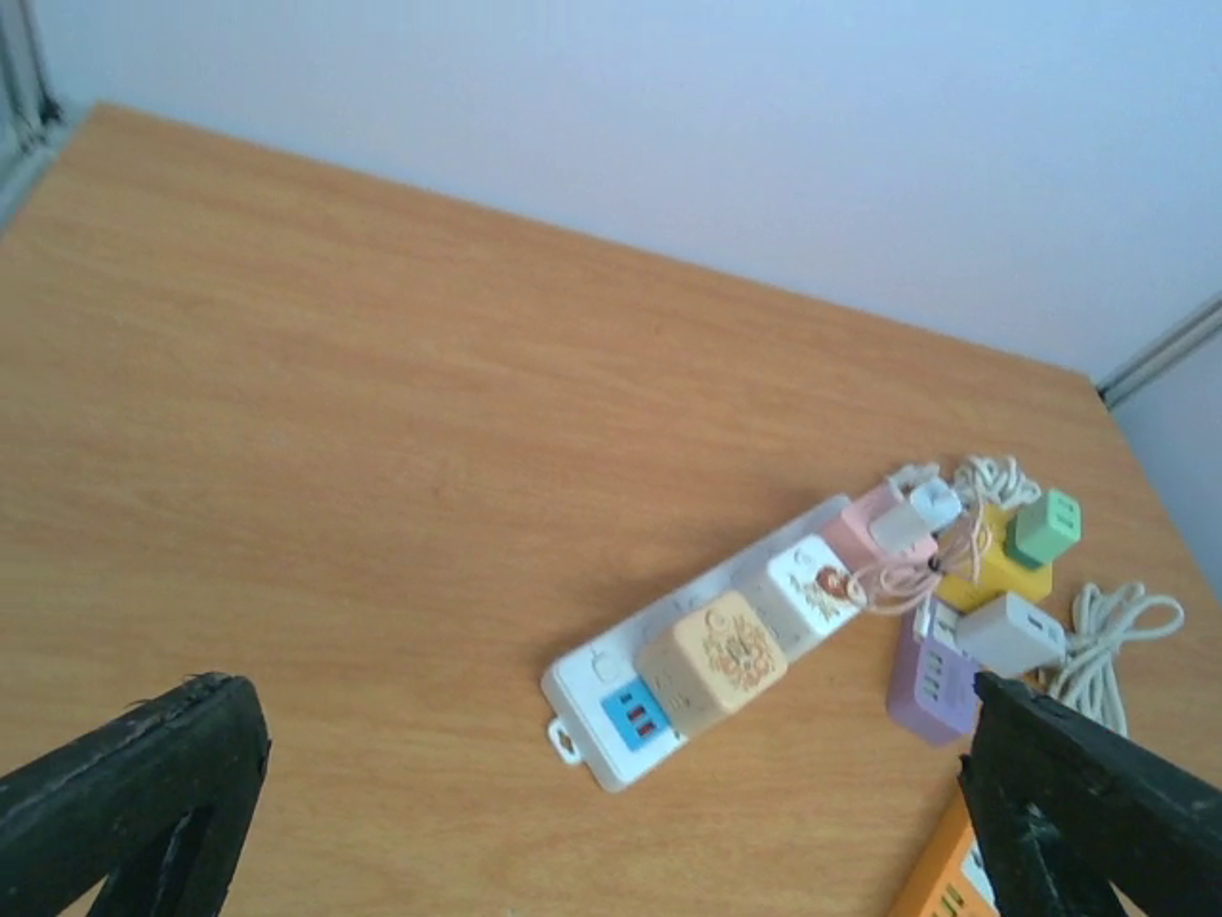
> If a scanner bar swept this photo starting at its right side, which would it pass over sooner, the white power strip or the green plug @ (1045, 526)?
the green plug
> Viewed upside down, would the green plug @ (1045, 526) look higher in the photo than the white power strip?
no
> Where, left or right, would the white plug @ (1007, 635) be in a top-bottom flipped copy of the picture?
right
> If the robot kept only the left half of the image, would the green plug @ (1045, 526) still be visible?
no
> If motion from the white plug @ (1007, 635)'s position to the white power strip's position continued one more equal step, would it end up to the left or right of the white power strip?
left
